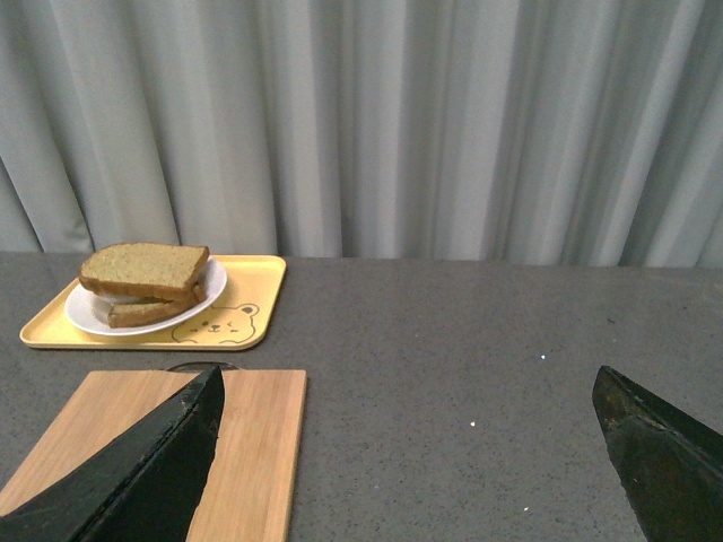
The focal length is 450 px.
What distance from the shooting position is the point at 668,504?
0.078 meters

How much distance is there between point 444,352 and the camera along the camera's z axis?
540mm

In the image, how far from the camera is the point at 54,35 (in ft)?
1.922

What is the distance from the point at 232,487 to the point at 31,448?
0.216 meters

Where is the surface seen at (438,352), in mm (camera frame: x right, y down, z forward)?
(92, 92, 540)

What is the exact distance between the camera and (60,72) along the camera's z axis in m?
0.614

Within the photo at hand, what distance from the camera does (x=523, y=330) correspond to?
1.898 feet

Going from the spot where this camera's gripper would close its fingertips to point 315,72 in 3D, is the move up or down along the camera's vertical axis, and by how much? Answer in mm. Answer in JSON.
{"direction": "up", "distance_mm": 301}

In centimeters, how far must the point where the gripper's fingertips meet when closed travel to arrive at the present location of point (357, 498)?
32.3

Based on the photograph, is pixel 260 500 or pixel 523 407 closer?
pixel 260 500

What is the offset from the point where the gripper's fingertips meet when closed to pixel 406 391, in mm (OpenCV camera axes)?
(39, 101, 384)

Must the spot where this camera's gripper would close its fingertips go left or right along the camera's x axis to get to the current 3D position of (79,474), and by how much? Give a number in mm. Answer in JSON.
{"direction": "left", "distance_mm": 50}

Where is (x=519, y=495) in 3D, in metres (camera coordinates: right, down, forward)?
(0.133, 0.186, 0.379)

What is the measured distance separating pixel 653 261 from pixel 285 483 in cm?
68.7

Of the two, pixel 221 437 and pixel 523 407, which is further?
pixel 523 407

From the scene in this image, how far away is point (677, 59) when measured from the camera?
1.909ft

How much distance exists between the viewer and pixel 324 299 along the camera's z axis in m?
0.647

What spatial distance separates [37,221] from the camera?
722mm

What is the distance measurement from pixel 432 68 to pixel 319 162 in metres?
0.210

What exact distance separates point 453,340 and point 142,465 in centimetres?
51.4

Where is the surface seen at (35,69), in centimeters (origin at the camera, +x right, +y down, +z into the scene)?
(-46.1, -29.3, 62.9)

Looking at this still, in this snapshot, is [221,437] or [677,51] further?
[677,51]

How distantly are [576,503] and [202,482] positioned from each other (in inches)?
15.09

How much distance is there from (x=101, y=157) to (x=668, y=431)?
29.23 inches

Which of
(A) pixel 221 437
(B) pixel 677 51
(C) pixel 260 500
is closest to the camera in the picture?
(C) pixel 260 500

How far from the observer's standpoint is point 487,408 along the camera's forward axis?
46.3cm

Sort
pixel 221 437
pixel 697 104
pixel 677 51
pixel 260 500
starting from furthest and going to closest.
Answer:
1. pixel 697 104
2. pixel 677 51
3. pixel 221 437
4. pixel 260 500
